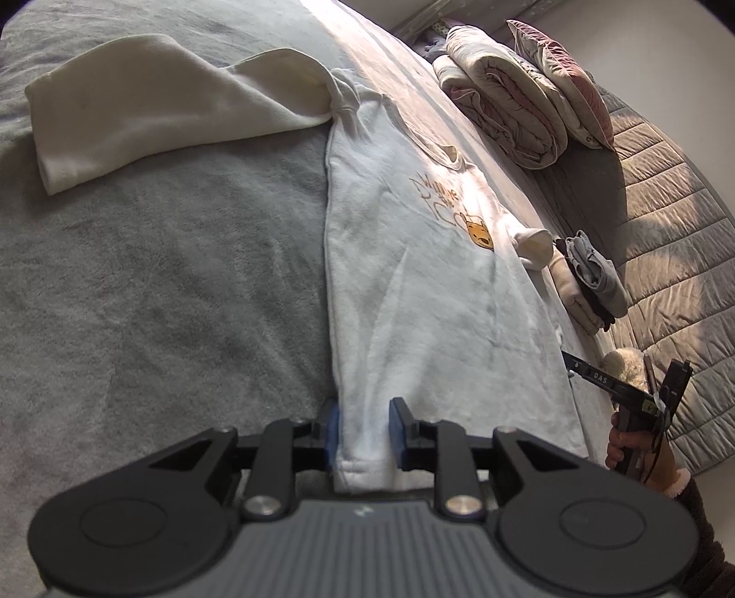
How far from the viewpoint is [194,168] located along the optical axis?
0.517 feet

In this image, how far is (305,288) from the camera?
177 mm

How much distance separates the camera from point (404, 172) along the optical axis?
33.3 cm

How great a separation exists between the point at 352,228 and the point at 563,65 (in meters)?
1.207

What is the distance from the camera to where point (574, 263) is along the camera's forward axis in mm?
571

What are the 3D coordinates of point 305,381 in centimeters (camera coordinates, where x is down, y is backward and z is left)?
(2.6, -15.5, 2.6)

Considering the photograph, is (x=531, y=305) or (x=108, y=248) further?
(x=531, y=305)

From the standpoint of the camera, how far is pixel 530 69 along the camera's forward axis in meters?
0.904

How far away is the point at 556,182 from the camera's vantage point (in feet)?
3.526

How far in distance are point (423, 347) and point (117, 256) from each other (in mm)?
178

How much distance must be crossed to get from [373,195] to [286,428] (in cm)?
21.0

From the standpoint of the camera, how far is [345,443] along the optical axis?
0.461ft

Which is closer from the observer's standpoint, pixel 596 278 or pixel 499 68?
pixel 596 278

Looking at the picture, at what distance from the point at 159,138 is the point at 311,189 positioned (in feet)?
0.358

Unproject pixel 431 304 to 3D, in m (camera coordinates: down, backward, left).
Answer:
(-0.014, -0.247, -0.050)

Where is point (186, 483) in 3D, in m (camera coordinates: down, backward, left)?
(0.034, -0.061, 0.038)

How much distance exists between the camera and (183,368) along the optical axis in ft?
0.389

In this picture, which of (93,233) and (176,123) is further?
(176,123)

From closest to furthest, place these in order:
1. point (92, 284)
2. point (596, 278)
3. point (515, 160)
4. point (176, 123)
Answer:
point (92, 284) → point (176, 123) → point (596, 278) → point (515, 160)

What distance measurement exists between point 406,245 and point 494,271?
15.3cm

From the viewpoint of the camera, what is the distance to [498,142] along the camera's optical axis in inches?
39.07

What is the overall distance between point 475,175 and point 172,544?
1.943 ft

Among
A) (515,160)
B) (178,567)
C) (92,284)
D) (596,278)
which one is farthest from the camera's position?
(515,160)
